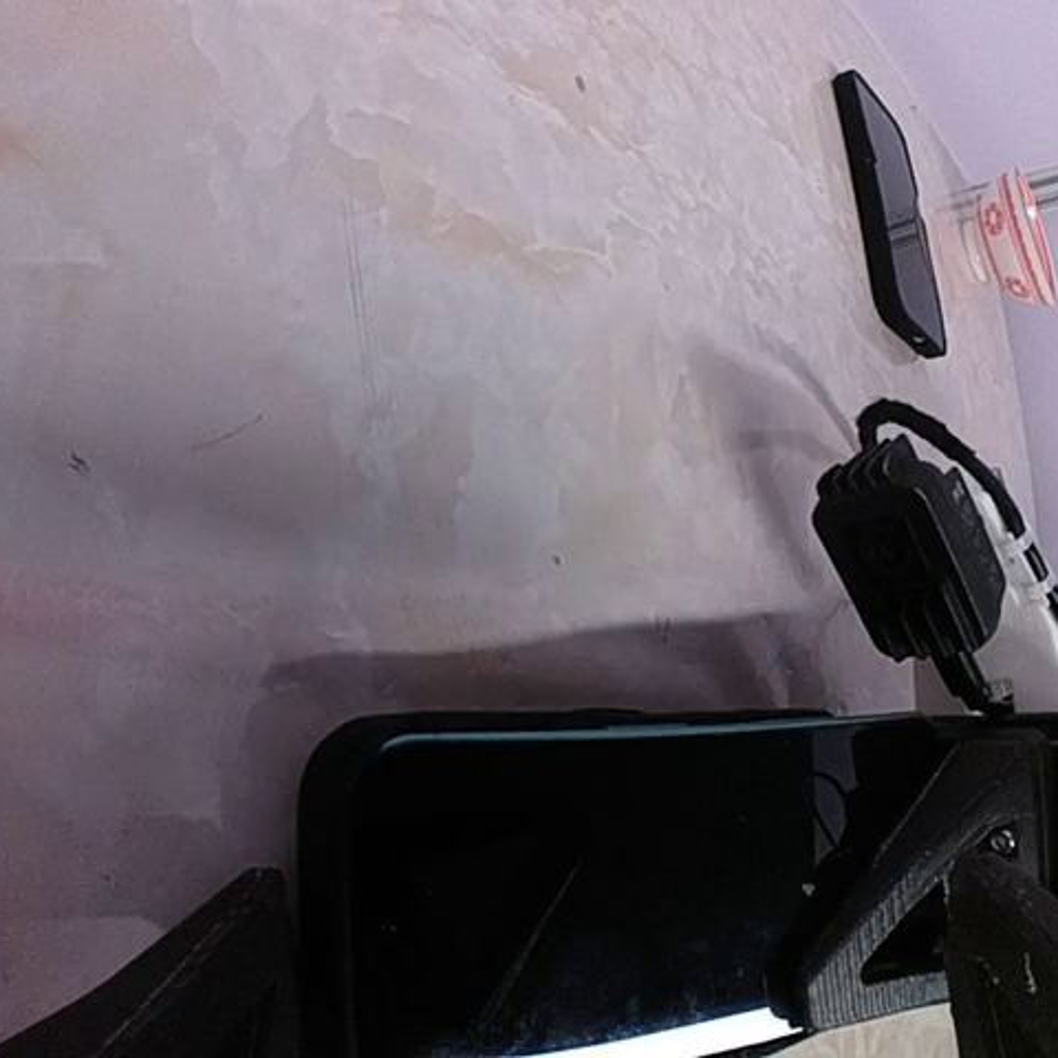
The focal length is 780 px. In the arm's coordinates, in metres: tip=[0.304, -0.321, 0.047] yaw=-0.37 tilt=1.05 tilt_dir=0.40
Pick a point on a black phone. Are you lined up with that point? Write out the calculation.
Black phone: pixel (880, 164)
Going straight down, the gripper lands at: (502, 888)
Gap right in the picture ≈ 0.238 m
Gap up in the picture ≈ 0.270 m
Picture right, in the arm's axes = (cos(yaw), sin(yaw)) = (cos(-0.37), sin(-0.37)) = (0.932, -0.362)
Picture up, in the arm's axes = (-sin(yaw), cos(yaw)) = (0.362, 0.932)
Move = gap right × picture right + gap up × picture up = 0.238 × (0.932, -0.362) + 0.270 × (0.362, 0.932) = (0.320, 0.165) m
New position = tip + move = (0.304, -0.321) + (0.320, 0.165) = (0.624, -0.156) m
Length of the move = √(0.320² + 0.165²) = 0.360 m
Lined up (within 0.02 m)? 0.360 ≥ 0.02, so no
